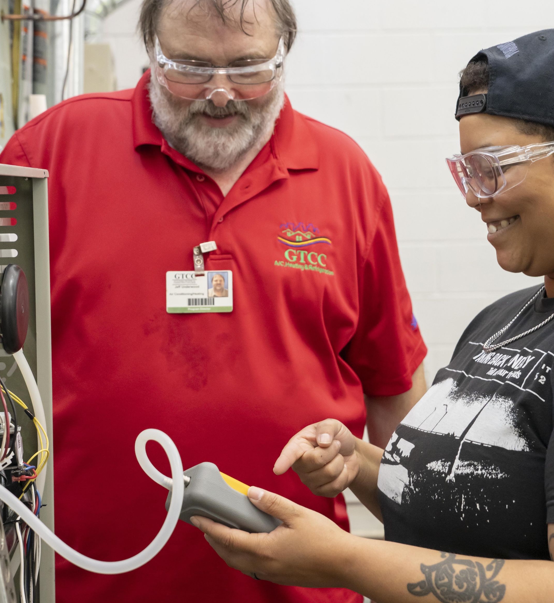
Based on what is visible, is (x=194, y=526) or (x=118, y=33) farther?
(x=118, y=33)

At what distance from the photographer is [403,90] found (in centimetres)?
310

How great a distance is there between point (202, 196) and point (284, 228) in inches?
6.1

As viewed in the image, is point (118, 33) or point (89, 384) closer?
point (89, 384)

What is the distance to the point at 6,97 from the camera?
186cm

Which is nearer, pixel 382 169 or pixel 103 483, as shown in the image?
pixel 103 483

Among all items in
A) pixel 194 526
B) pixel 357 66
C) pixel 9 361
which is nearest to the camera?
pixel 9 361

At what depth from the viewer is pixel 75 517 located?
4.23ft

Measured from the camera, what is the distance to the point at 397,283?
150 cm

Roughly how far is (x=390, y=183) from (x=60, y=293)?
6.75 ft

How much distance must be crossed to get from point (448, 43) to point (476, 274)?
925 millimetres

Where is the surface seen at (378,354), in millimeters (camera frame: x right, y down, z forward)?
(199, 104, 1498)

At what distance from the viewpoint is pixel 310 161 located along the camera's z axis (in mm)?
1441

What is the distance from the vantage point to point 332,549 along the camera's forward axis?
90 centimetres

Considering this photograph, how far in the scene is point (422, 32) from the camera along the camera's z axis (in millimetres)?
3084

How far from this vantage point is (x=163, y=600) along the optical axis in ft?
4.16

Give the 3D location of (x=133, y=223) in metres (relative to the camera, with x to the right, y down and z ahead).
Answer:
(-0.25, -0.13, 1.32)

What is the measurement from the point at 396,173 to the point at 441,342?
721 millimetres

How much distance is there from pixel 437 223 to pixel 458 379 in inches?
84.9

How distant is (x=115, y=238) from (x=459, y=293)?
2.12 metres

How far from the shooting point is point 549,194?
937 mm

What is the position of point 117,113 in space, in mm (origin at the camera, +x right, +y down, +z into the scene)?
(-296, -347, 1411)

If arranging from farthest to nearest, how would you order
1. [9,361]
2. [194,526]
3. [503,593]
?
[194,526], [9,361], [503,593]
